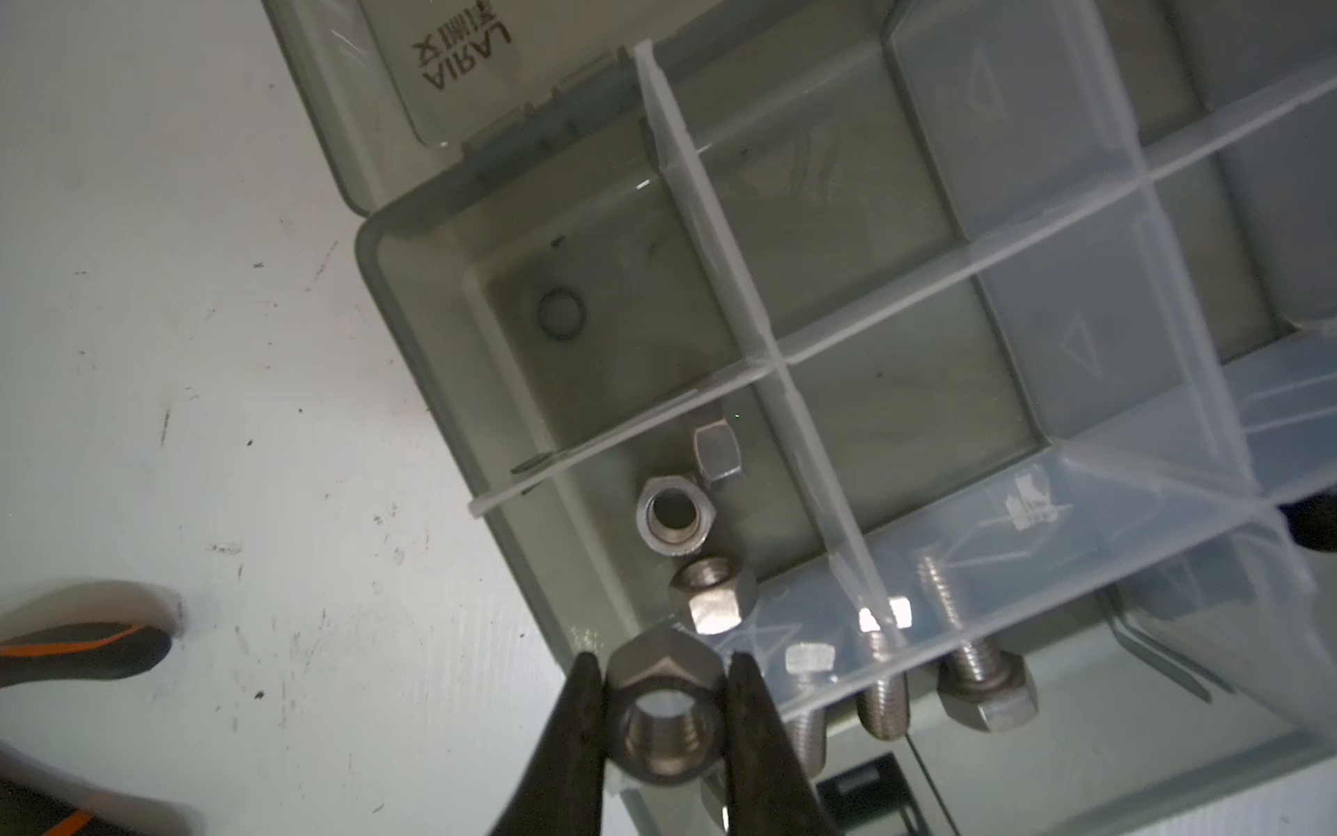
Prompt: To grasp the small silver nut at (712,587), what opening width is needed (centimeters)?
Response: 2.6 centimeters

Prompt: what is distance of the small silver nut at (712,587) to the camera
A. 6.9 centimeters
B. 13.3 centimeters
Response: B.

